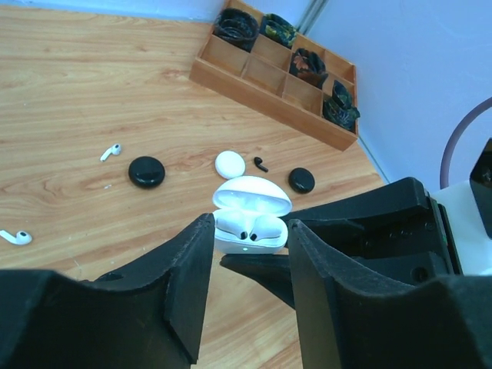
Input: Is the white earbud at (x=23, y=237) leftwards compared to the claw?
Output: yes
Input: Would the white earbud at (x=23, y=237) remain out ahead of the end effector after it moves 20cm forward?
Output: no
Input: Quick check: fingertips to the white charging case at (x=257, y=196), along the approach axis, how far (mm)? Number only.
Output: 26
